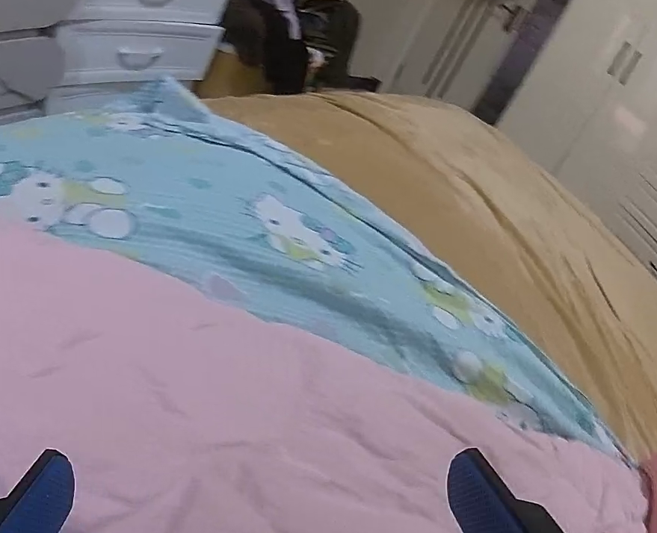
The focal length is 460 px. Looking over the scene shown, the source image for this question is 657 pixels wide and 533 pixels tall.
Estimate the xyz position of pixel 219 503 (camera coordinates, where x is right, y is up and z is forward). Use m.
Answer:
(-0.043, -0.097, 0.167)

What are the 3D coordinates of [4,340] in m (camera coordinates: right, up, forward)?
(-0.147, -0.030, 0.171)

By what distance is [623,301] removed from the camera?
2.844 ft

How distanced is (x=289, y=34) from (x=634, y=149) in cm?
182.1

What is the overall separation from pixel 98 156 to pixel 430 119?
32.94 inches

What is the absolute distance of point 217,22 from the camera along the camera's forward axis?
4.112 feet

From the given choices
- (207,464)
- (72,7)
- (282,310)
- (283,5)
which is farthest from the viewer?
(283,5)

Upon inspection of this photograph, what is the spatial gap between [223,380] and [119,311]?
6.6 cm

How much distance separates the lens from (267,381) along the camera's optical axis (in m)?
0.234

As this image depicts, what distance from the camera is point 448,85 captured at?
9.000 feet

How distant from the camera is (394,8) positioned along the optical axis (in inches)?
106.81

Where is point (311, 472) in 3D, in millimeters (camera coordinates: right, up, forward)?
(-6, -95, 198)

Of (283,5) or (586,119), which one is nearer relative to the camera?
(283,5)

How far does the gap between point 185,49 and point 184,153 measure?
1015 millimetres

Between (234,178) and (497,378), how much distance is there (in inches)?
11.67

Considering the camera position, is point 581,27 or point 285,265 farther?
point 581,27

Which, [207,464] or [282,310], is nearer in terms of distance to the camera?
[207,464]

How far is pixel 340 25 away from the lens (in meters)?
1.856

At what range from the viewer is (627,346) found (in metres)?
0.674

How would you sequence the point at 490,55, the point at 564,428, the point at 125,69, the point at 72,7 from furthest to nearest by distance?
the point at 490,55, the point at 125,69, the point at 72,7, the point at 564,428

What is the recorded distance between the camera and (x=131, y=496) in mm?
153

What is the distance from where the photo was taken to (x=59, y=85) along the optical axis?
92.2 centimetres

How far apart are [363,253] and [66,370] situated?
0.300m
